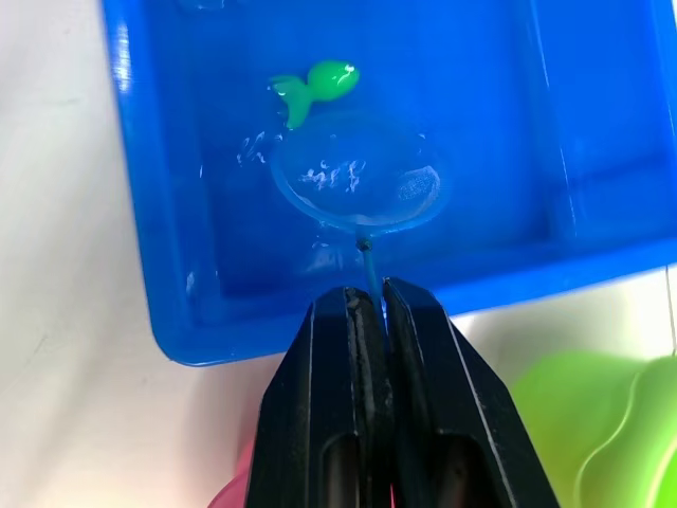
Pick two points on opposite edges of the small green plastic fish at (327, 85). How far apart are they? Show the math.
Real size ≈ 3.6 cm
Opposite edges: (285, 102), (359, 74)
Size in the image = √((359 − 285)² + (102 − 74)²) = 79 px
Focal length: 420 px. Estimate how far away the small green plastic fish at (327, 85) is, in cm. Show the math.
Depth = focal length × real size ÷ size in the image = 420 × 3.6 ÷ 79 = 19.1 cm
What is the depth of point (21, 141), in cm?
18.2
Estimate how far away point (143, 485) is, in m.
0.188
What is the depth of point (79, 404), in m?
0.185
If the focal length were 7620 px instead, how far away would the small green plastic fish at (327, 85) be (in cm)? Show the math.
Depth = focal length × real size ÷ size in the image = 7620 × 3.6 ÷ 79 = 347.2 cm
